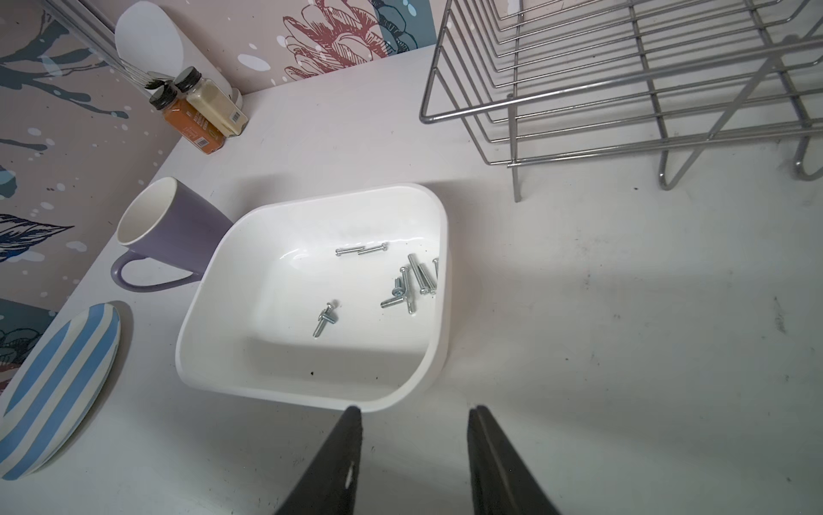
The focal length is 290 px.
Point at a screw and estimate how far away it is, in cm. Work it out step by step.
Position in the image: (413, 262)
Endpoints: (410, 254), (425, 294)
Apparent size = √((425 − 410)² + (294 − 254)²) = 43 px
True size ≈ 4.1 cm
Depth = focal length × true size ÷ apparent size = 290 × 4.1 ÷ 43 = 27.7 cm
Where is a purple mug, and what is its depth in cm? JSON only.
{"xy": [172, 228], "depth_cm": 29.5}
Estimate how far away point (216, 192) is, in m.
0.479
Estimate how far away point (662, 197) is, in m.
0.230
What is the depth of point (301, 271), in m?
0.329
